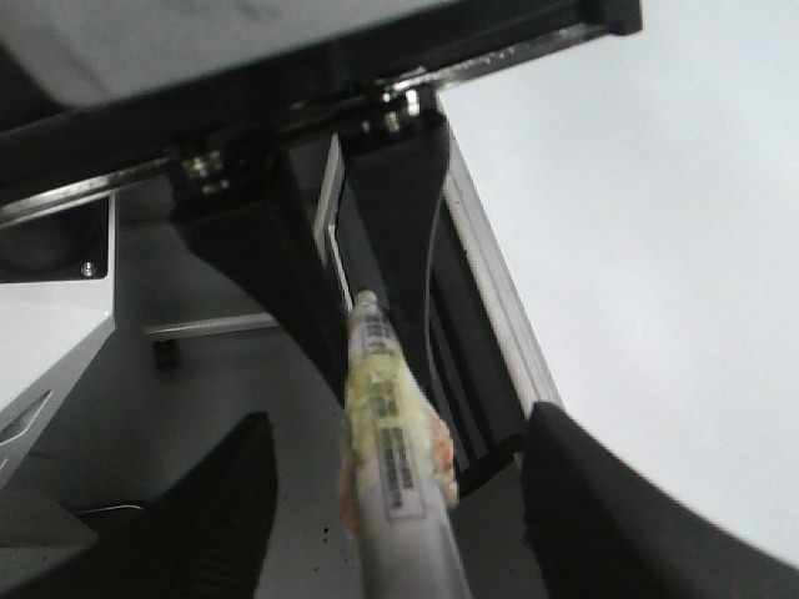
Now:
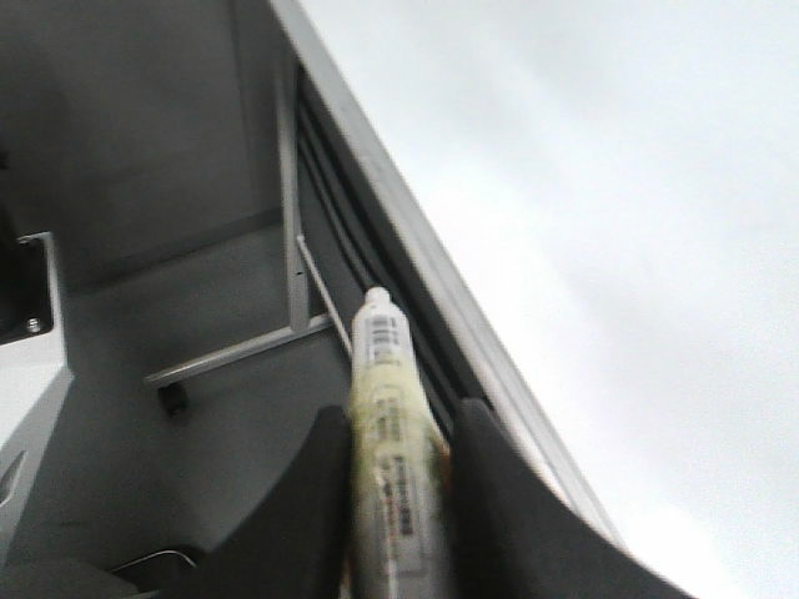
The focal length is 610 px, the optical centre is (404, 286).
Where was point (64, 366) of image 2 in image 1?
[109, 316]
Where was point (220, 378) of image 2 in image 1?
[216, 344]
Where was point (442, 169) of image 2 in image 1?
[525, 207]
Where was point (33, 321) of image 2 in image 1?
[88, 265]
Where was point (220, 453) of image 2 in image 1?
[201, 418]
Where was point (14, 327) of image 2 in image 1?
[69, 266]
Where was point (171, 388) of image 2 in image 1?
[166, 344]
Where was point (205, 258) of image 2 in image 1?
hidden
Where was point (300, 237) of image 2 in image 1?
[331, 227]
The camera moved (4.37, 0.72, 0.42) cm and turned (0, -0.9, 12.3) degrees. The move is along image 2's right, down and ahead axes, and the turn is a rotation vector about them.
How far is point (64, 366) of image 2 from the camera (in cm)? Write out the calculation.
In image 1: (109, 316)
Lens distortion: small
With the camera's turn undone = (109, 316) rotated by (0, 0.9, -12.3) degrees = (134, 376)
Shift in x = 134 - 64 = 70 px
Pixels from centre = 134 - 404 = -270 px
Depth = (focal length * move right - pixels from centre * move ahead) / shift = (610 * 4.37 - (-270) * 0.42) / 70 = (2665.7 - (-113.4)) / 70 = 2779.1 / 70 = 39.7 cm
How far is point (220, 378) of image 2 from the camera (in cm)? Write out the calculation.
In image 1: (216, 344)
Lens distortion: small
With the camera's turn undone = (216, 344) rotated by (0, 0.9, -12.3) degrees = (243, 381)
Shift in x = 243 - 220 = 23 px
Pixels from centre = 243 - 404 = -161 px
Depth = (focal length * move right - pixels from centre * move ahead) / shift = (610 * 4.37 - (-161) * 0.42) / 23 = (2665.7 - (-67.62)) / 23 = 2733.32 / 23 = 118.8 cm
